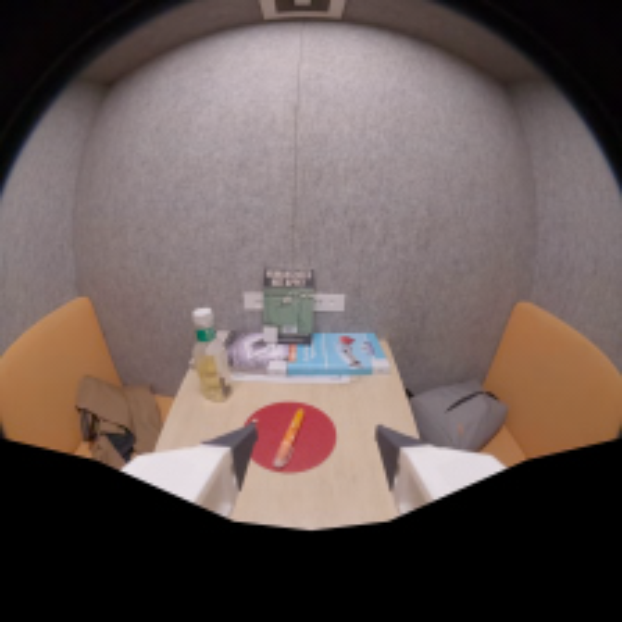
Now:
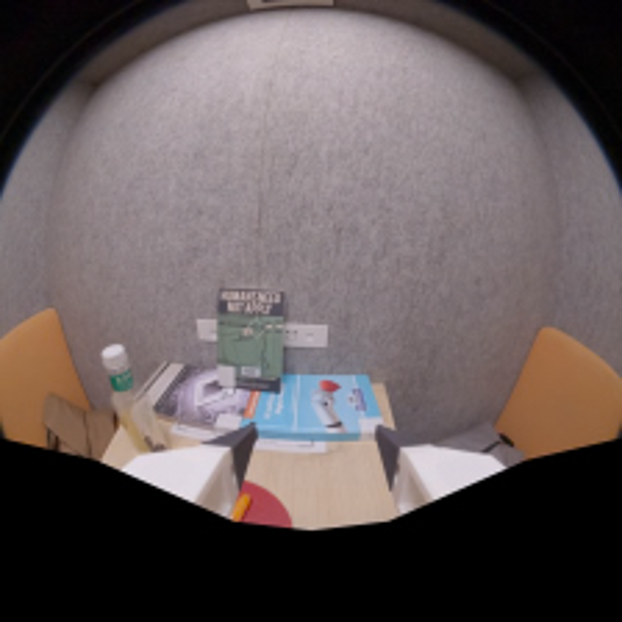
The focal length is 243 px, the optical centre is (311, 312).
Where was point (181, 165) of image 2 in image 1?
[227, 172]
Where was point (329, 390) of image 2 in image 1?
[347, 342]
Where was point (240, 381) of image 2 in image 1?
[281, 338]
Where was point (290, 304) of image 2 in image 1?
[317, 279]
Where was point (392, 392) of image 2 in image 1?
[393, 347]
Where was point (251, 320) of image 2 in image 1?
[289, 291]
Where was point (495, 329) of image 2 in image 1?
[473, 299]
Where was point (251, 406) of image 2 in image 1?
[292, 354]
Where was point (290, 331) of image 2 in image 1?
[316, 300]
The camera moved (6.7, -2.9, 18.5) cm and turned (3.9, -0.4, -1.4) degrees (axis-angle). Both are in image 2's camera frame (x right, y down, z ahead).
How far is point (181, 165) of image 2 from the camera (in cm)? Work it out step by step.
In image 1: (227, 172)
Lens distortion: too large to triangulate
Estimated depth: about 40.1 cm
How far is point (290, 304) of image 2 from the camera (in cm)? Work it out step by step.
In image 1: (317, 279)
Lens distortion: small
With the camera's turn undone = (317, 279) rotated by (-3.9, 0.4, 1.4) degrees = (319, 296)
Disparity in x = 319 - 290 = 29 px
Pixels from centre = 319 - 311 = 8 px
Depth = (focal length * move right - pixels from centre * move ahead) / disparity = (243 * 6.7 - 8 * 18.5) / 29 = (1628.1 - 148) / 29 = 1480.1 / 29 = 51.0 cm
